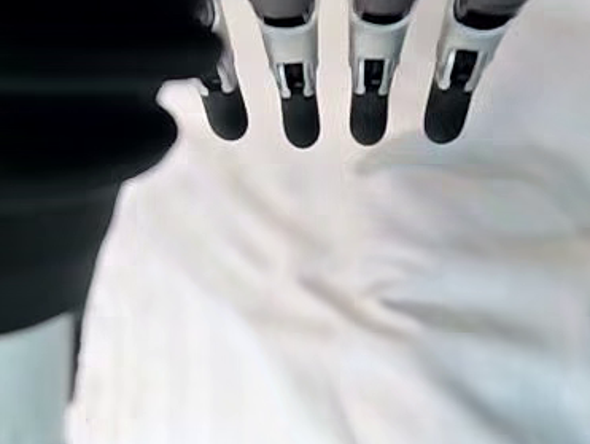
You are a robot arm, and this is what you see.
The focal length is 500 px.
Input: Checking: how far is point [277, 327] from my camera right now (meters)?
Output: 0.214
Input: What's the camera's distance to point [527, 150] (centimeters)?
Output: 21.3
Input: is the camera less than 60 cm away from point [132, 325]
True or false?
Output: True.
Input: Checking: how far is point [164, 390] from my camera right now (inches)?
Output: 10.2
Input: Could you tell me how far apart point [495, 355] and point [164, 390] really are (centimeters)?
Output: 16.1
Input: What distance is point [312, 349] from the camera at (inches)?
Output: 7.9
